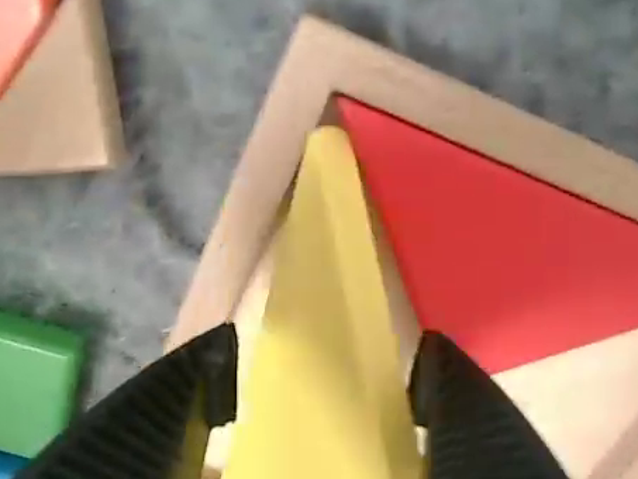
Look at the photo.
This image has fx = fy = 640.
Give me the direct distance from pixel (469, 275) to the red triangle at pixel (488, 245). Approximately 0.7cm.
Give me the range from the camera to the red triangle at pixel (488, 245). Somewhere near 13.4cm.
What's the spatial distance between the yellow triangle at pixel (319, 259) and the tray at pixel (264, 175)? About 2.1cm, straight-line.
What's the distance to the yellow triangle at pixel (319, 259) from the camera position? Somewhere near 12.3cm.
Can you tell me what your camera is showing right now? A dark gripper is holding a yellow piece over a wooden frame that has a red piece in its corner, with parts of other coloured pieces at the left on a grey surface.
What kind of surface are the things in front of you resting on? A mottled grey surface
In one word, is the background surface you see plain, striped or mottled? Mottled
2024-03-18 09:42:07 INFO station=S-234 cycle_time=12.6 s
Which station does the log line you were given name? Station S-234
